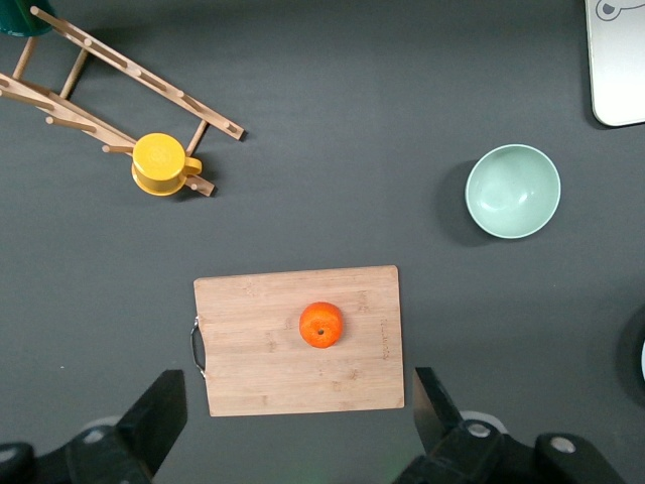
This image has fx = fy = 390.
1. Give me the fingertip distance to the orange. (Unit: mm) Roughly is fine. Reply in plain English.
Something like 418 millimeters.
